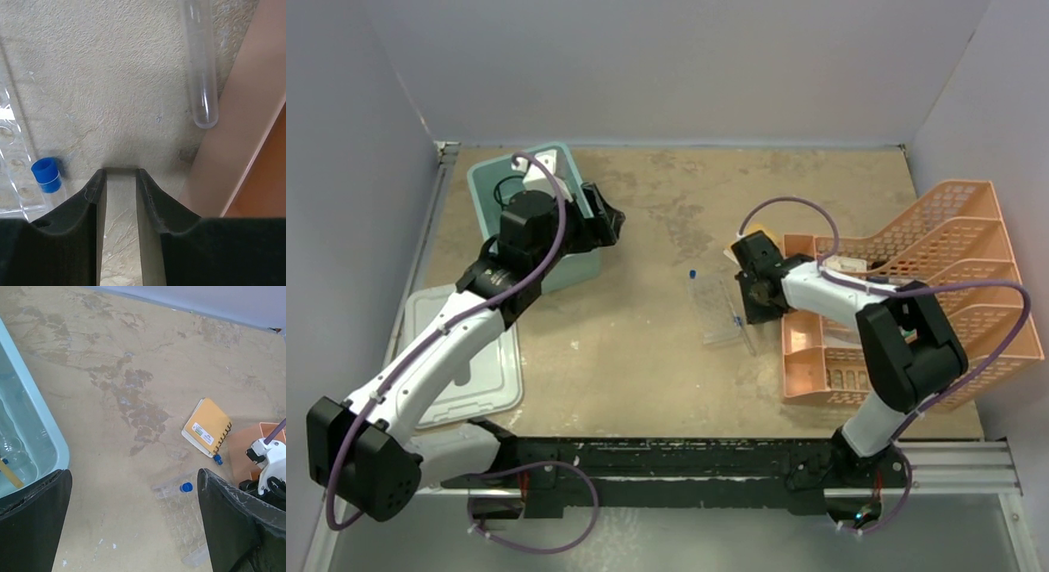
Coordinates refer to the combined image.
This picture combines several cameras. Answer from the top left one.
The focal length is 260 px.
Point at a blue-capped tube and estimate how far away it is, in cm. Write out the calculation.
Position in the image: (46, 176)
Edges: (39, 187), (61, 179)
Size in pixels = sqrt((61 - 39)**2 + (187 - 179)**2) = 23 px
Real size ~ 1.2 cm
Depth = focal length * real size / size in pixels = 260 * 1.2 / 23 = 13.6 cm
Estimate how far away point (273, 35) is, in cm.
10.1
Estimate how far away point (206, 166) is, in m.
0.14
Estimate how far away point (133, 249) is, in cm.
18.7
